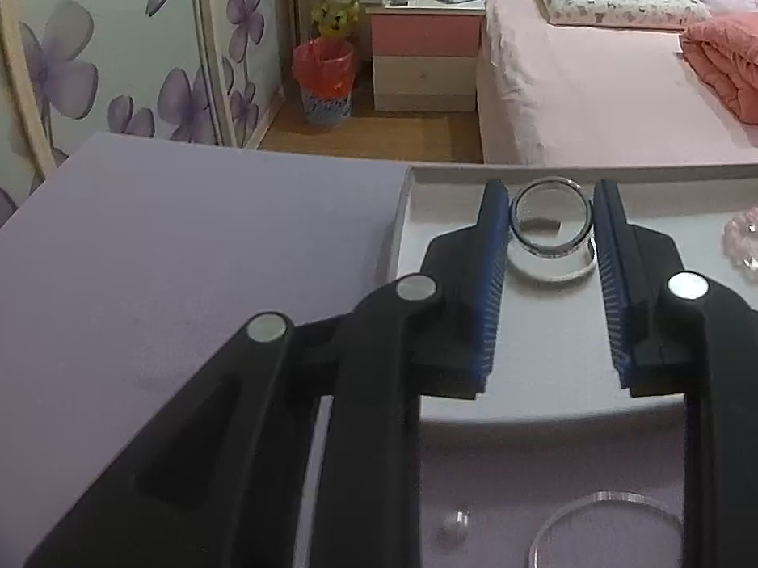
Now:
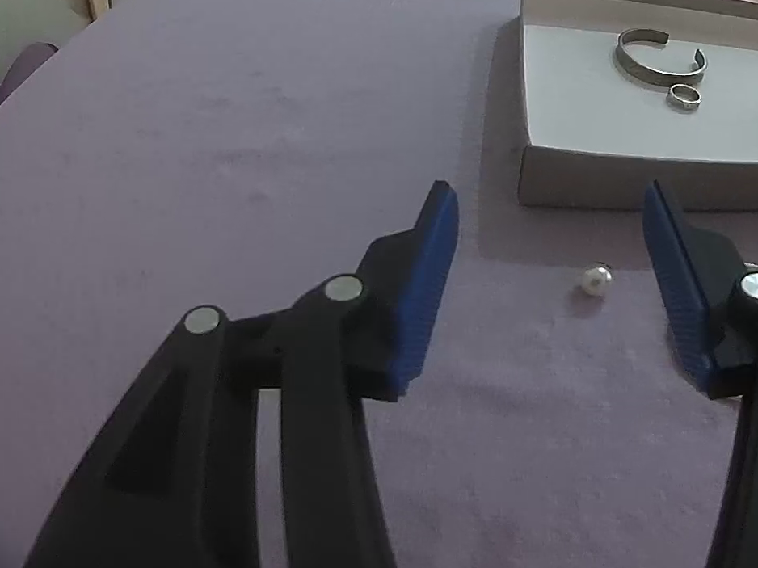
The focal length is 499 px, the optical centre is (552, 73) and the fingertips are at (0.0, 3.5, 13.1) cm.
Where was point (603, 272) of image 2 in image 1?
[461, 518]
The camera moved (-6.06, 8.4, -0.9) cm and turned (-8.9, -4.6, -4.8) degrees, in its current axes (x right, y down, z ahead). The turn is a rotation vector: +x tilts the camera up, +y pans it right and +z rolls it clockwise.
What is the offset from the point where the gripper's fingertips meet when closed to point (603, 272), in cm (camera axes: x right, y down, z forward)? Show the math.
Match in image 1: (461, 518)
Lens distortion: too large to triangulate
Depth ≈ 18.5 cm
Right of the camera ≈ 2.0 cm
Down from the camera ≈ 7.9 cm
Offset = (right, down, depth) - fingertips = (2.0, 7.9, 18.5) - (0.0, 3.5, 13.1) = (2.0, 4.4, 5.4) cm
Would closing now pinch that exact spot? no
